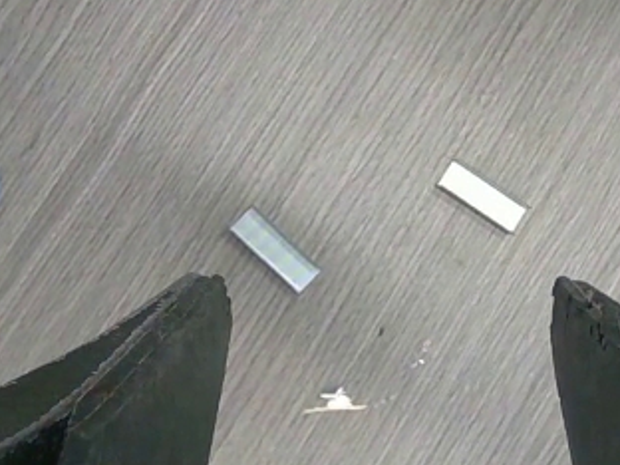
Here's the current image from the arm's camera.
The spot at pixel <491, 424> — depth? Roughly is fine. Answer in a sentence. The camera is 31 centimeters from the spot at pixel <491, 424>.
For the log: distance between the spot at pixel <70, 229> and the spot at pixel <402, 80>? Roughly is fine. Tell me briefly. About 13 centimeters.
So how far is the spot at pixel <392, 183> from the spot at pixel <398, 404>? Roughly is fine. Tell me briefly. Looks like 9 centimeters.
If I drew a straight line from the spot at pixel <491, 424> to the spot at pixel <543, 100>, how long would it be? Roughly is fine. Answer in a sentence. I get 13 centimeters.
